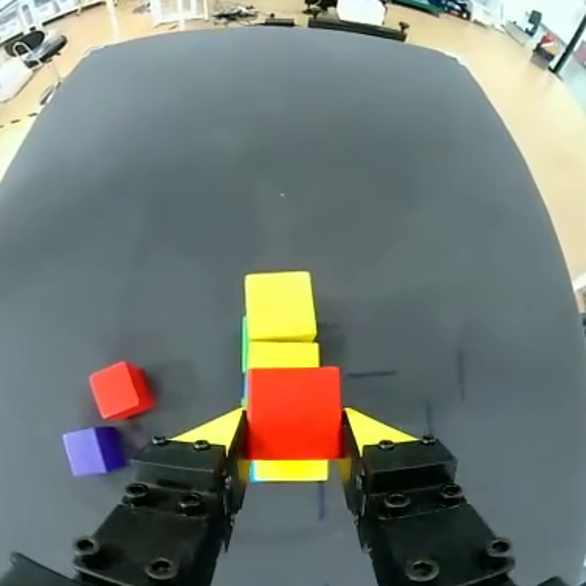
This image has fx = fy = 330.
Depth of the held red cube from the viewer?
0.100 m
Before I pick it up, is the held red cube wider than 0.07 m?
nope
